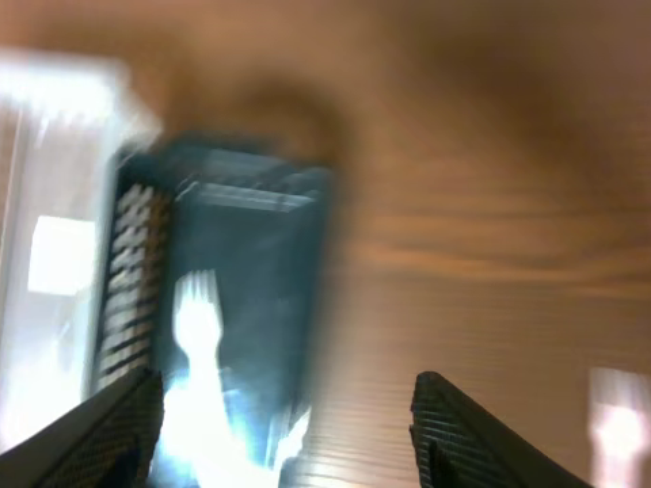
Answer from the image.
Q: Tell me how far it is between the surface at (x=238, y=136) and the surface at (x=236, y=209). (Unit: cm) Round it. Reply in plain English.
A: Best guess: 5cm.
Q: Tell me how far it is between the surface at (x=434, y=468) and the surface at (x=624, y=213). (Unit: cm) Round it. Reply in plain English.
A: Best guess: 31cm.
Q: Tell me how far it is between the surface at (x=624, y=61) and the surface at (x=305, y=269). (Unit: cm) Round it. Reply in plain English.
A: Best guess: 26cm.
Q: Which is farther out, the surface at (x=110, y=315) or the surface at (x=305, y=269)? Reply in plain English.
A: The more distant is the surface at (x=305, y=269).
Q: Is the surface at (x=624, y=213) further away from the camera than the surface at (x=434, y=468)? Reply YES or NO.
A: YES
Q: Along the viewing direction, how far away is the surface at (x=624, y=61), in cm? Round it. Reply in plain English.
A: About 32cm from the camera.
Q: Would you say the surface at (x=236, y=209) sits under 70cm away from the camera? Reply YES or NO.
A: YES
